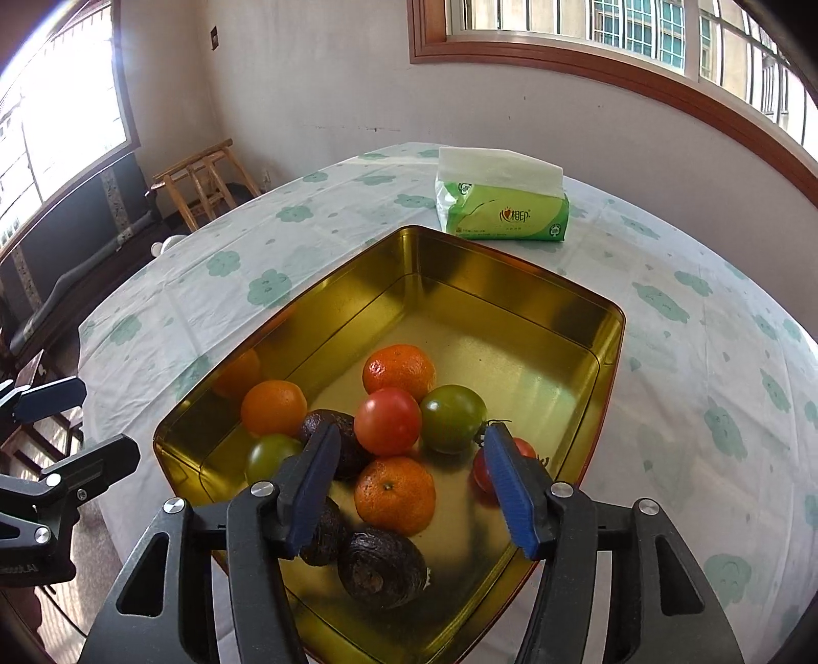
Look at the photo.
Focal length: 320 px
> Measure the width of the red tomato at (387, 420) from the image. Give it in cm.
3.2 cm
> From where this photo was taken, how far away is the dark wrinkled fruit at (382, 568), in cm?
10.5 cm
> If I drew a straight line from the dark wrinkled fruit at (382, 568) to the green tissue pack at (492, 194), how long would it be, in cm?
30.4 cm
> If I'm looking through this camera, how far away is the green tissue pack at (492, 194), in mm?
272 mm
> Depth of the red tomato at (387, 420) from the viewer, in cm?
13.9 cm
